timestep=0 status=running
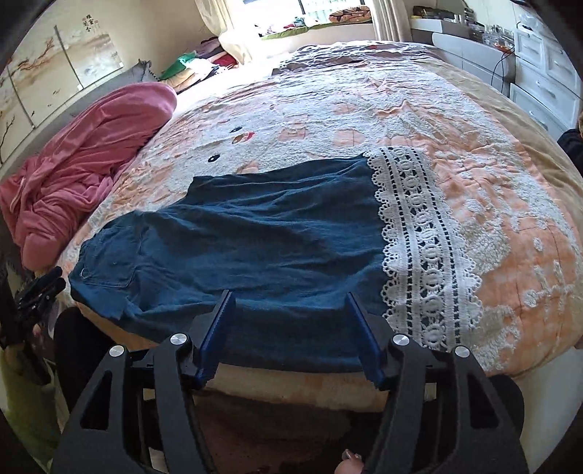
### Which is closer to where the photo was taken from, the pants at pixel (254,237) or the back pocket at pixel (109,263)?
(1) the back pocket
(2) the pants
2

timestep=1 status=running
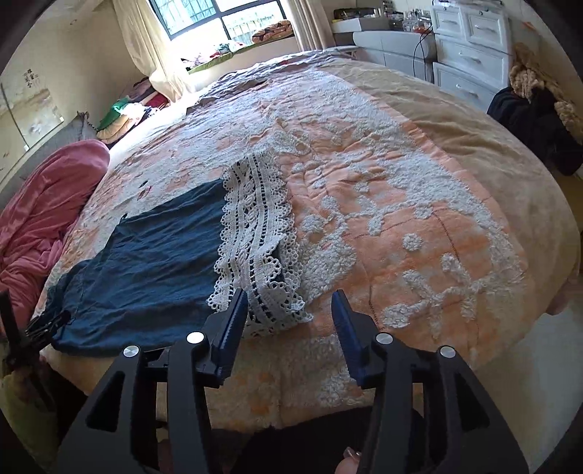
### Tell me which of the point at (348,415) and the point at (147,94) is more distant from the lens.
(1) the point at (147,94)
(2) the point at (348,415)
1

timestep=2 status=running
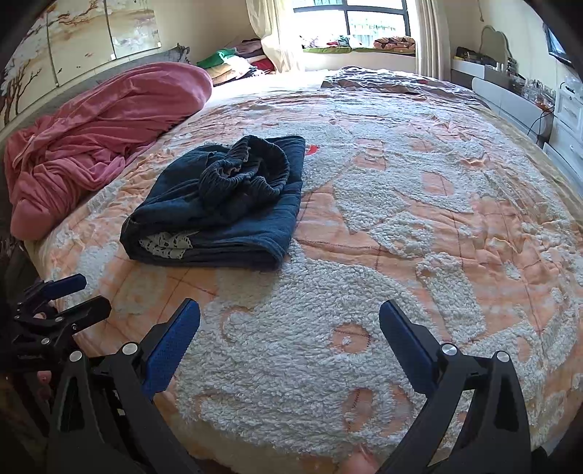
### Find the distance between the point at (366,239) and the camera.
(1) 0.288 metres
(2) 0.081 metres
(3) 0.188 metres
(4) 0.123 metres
3

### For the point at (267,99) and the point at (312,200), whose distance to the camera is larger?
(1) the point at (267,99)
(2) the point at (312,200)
1

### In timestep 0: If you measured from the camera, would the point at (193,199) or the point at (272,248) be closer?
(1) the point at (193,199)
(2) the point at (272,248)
2

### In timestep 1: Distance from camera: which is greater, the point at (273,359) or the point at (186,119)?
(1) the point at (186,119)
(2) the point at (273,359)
1

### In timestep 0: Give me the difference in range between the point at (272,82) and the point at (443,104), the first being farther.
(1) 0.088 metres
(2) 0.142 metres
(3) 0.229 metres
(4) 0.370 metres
4

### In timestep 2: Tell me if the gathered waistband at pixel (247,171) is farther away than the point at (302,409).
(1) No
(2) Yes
2

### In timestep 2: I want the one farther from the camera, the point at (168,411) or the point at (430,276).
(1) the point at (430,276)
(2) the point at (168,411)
1

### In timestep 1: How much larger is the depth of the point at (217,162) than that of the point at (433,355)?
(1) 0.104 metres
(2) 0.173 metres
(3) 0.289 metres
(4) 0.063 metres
3

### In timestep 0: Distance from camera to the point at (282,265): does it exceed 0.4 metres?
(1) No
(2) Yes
1

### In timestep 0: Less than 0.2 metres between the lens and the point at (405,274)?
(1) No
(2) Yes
2

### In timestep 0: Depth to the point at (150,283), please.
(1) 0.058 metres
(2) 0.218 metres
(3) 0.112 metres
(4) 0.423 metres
2

